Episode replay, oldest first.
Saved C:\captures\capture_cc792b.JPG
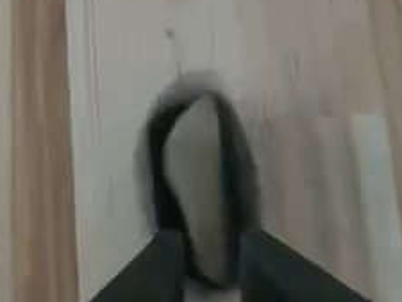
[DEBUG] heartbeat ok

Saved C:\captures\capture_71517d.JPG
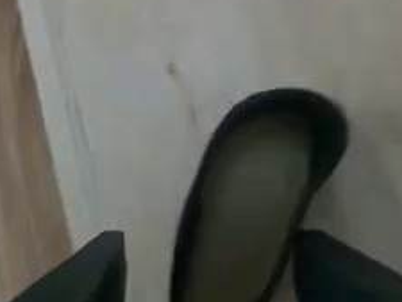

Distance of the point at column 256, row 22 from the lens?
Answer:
about 13.1 cm
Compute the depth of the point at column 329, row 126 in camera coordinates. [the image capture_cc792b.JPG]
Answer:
about 16.3 cm
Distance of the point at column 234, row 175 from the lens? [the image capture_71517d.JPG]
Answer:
about 11.0 cm
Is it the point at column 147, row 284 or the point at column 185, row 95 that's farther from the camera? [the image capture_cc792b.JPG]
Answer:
the point at column 185, row 95
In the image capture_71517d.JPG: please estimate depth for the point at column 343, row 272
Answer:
about 8.6 cm
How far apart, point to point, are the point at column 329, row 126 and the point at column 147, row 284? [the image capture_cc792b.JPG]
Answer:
about 9.7 cm
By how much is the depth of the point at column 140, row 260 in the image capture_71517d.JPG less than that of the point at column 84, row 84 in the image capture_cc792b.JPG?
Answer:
4.4 cm
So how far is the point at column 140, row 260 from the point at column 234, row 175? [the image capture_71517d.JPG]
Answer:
about 2.9 cm
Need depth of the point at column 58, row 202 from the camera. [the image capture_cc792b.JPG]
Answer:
about 15.9 cm
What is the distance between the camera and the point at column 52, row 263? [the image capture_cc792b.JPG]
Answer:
about 15.6 cm
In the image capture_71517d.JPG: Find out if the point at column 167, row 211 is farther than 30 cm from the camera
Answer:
no
